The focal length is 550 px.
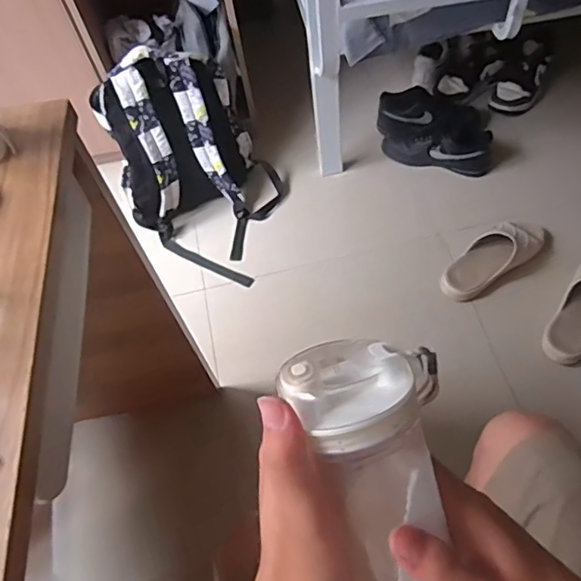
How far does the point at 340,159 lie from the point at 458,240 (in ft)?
1.253

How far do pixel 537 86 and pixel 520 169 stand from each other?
255mm

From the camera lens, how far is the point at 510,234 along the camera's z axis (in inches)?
48.93

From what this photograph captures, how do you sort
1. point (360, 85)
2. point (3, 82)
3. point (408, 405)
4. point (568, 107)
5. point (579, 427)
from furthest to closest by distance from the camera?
1. point (360, 85)
2. point (568, 107)
3. point (3, 82)
4. point (579, 427)
5. point (408, 405)

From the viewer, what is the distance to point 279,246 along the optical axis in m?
1.438

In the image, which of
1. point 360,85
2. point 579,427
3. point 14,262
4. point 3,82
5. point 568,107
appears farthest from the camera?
point 360,85

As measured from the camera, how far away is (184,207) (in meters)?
1.428

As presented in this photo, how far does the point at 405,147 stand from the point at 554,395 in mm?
728

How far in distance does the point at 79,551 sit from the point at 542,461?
3.117 ft

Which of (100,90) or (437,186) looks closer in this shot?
(100,90)

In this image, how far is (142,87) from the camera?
1256mm

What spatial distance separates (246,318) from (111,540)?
0.547 meters

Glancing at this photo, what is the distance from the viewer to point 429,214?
154.9 cm

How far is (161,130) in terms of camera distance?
1316 millimetres

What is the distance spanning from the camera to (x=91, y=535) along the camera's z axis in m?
1.142

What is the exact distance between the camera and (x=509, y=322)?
1.206 meters

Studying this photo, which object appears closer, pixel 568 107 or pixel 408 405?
pixel 408 405

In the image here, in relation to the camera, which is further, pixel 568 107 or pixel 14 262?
pixel 568 107

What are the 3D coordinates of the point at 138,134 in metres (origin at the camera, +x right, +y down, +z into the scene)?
(-0.352, -0.366, 1.300)

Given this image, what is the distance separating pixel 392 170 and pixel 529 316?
596 millimetres

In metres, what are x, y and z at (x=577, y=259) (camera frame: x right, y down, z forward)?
(0.789, -0.088, 1.469)

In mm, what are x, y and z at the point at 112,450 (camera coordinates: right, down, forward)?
(-362, 327, 1153)

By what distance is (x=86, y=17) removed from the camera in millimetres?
1255
